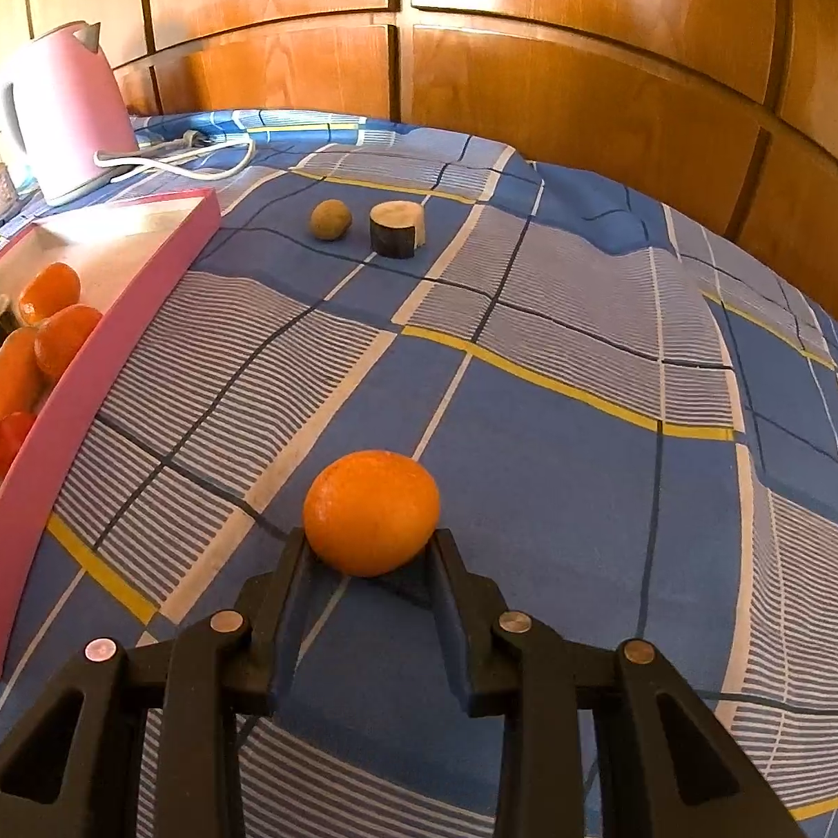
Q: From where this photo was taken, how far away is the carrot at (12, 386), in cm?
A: About 13.8 cm.
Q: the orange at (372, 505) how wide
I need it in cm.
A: Roughly 3.4 cm.
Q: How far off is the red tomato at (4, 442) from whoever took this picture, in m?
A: 0.118 m.
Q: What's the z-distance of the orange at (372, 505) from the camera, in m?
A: Looks like 0.106 m.
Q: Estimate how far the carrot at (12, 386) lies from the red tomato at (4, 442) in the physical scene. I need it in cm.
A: I get 3.6 cm.
